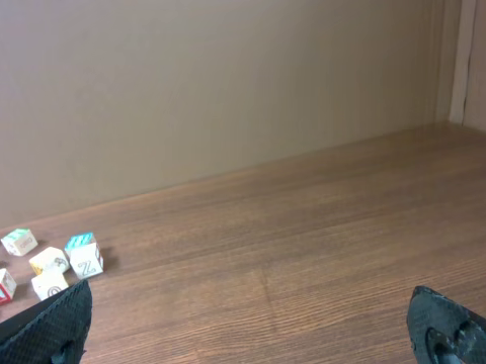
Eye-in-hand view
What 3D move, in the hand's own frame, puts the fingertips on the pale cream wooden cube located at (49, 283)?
23.5 cm left; 19.5 cm down; 22.1 cm forward
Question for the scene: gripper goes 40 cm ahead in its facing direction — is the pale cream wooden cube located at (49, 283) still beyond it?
no
